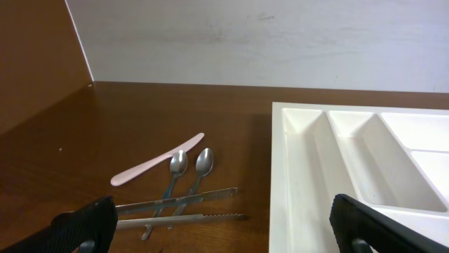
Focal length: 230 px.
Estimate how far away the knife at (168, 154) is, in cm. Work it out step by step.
True size ≈ 16.4 cm
Endpoints: (111, 183), (201, 138)
Size in the image = √((201 - 111)² + (183 - 138)²) = 101 px
Depth = focal length · true size / size in the image = 230 · 16.4 / 101 = 37.3 cm
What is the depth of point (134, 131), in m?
0.454
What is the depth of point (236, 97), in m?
0.563
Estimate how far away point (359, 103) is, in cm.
51.1
